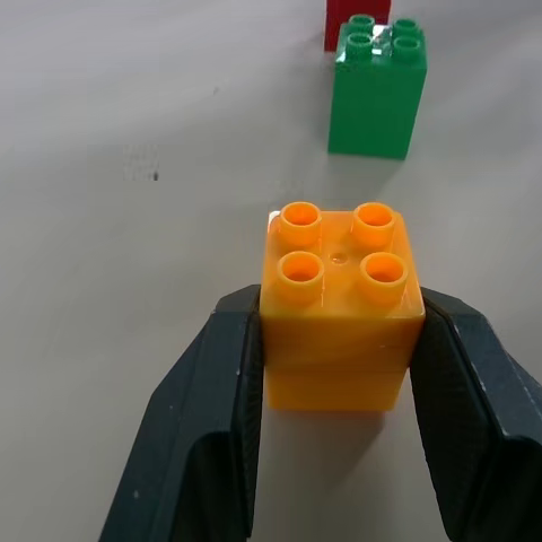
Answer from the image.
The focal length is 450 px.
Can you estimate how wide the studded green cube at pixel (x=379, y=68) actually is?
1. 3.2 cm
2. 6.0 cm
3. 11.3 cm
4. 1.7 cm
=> 1.
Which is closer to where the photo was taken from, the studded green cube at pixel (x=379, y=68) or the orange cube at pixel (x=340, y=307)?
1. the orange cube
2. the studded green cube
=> 1.
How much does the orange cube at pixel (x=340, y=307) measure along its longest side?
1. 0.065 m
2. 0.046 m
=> 2.
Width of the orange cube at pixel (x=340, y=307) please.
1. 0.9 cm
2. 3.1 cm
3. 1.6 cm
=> 2.
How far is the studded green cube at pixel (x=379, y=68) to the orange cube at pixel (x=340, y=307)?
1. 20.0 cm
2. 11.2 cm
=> 2.
